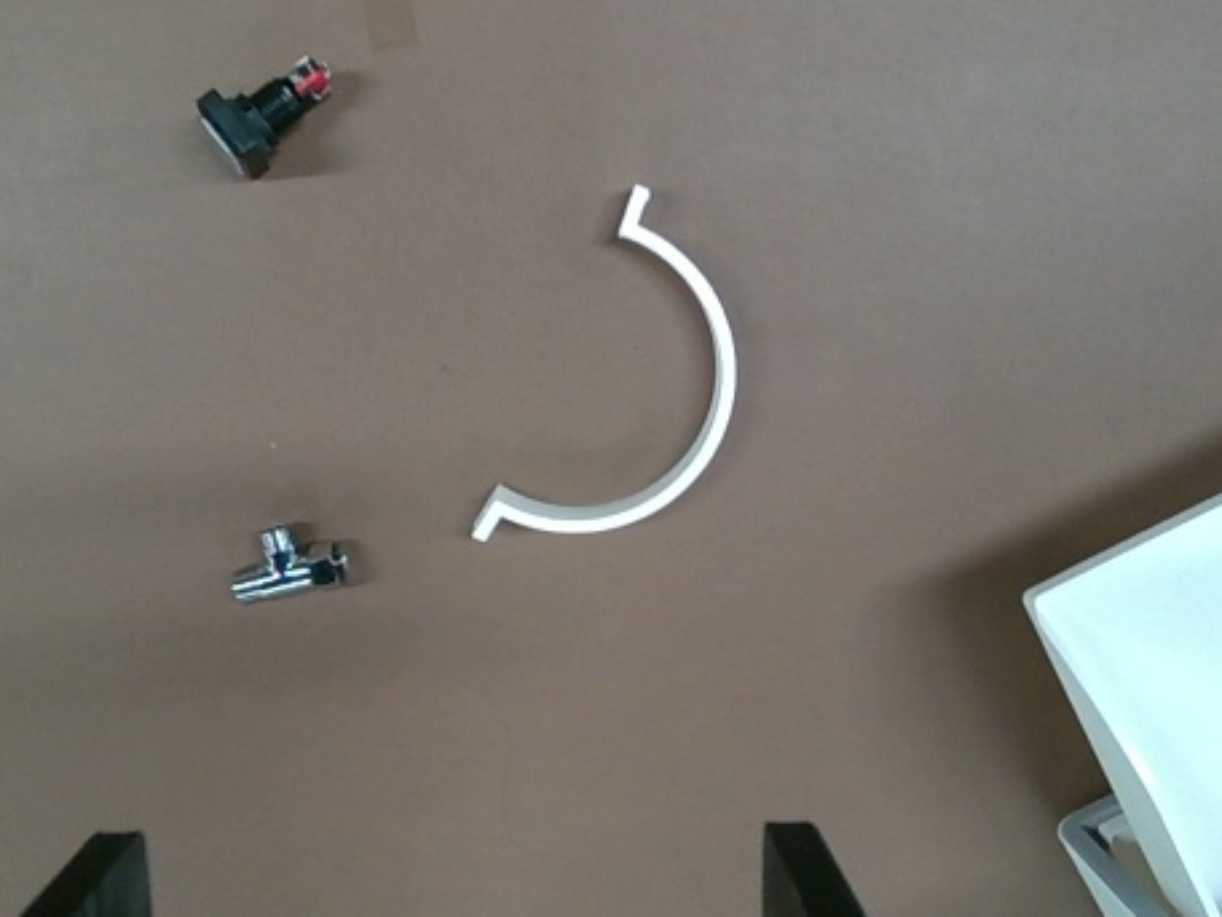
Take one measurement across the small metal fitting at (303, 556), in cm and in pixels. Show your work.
Physical size ≈ 5.5 cm
Opposite edges: (241, 569), (341, 549)
Size in pixels = √((341 − 241)² + (569 − 549)²) = 102 px
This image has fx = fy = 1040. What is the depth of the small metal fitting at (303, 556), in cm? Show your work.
Depth = focal length × physical size / size in pixels = 1040 × 5.5 / 102 = 56.1 cm
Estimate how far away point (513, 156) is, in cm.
51.9
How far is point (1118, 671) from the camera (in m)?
0.47
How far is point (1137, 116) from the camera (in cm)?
50.5
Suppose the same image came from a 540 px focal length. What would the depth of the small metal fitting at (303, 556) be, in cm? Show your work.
Depth = focal length × physical size / size in pixels = 540 × 5.5 / 102 = 29.1 cm
